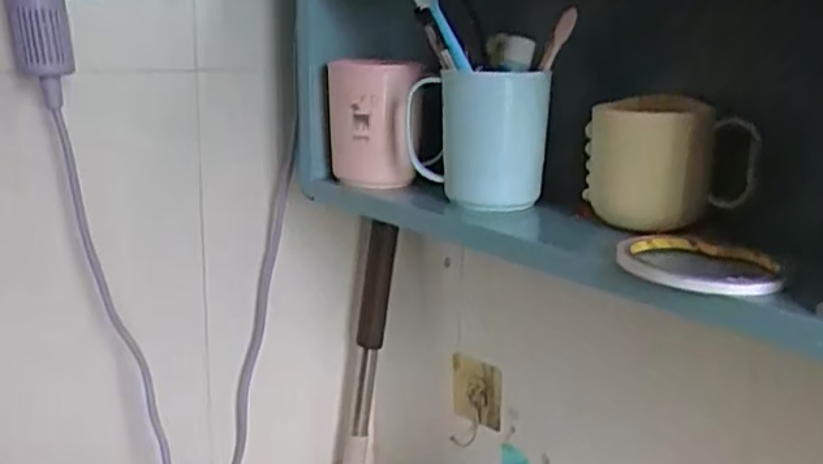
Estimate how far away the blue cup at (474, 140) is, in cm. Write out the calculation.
Edge pixels: (405, 140), (546, 140)
Real span ≈ 10.2 cm
Apparent span = 546 − 405 = 141 px
Focal length ≈ 770 px
Depth = focal length × real span / apparent span = 770 × 10.2 / 141 = 55.7 cm
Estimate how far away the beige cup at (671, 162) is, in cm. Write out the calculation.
Edge pixels: (585, 163), (756, 162)
Real span ≈ 11.0 cm
Apparent span = √((756 − 585)² + (163 − 162)²) = 171 px
Depth = focal length × real span / apparent span = 770 × 11.0 / 171 = 49.5 cm
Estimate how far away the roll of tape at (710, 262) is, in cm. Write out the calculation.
Edge pixels: (615, 249), (784, 283)
Real span ≈ 9.4 cm
Apparent span = √((784 − 615)² + (283 − 249)²) = 172 px
Depth = focal length × real span / apparent span = 770 × 9.4 / 172 = 42.1 cm
